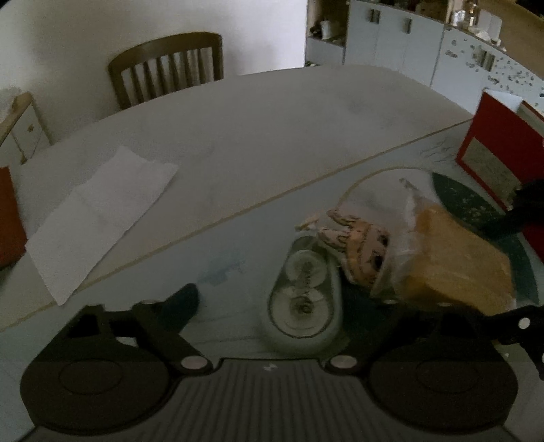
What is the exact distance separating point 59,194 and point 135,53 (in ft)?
2.607

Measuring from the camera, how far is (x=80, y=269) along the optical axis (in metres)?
0.162

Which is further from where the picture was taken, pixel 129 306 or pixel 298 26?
pixel 298 26

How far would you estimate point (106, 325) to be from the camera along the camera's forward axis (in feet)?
0.238

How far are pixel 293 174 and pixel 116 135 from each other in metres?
0.246

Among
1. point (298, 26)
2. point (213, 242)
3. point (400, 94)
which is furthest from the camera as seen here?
point (298, 26)

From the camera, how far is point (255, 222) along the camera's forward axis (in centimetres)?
19.2

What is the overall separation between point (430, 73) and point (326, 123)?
1998mm

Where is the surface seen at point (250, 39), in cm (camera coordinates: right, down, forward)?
(-8.5, -83.7, 91.1)

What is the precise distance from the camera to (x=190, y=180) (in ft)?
0.725

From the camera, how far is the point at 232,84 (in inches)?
14.47

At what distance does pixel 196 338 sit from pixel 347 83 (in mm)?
447

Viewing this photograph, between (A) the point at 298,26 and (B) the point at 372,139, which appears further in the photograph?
(A) the point at 298,26

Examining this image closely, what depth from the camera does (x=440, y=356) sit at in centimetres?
5.0

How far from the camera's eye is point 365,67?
0.474 metres

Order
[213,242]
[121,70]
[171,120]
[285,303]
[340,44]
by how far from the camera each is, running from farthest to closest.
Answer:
1. [340,44]
2. [121,70]
3. [171,120]
4. [213,242]
5. [285,303]

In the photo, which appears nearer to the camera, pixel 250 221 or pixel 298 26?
pixel 250 221

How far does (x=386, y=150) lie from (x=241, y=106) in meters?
0.192

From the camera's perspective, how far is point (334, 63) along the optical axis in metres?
2.245

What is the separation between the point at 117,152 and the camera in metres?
0.255

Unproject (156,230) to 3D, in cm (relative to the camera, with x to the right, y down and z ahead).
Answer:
(-8.9, 0.3, 18.7)

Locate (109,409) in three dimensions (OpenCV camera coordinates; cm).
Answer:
(-3.4, 3.9, 3.6)

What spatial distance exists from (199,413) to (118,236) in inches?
7.19
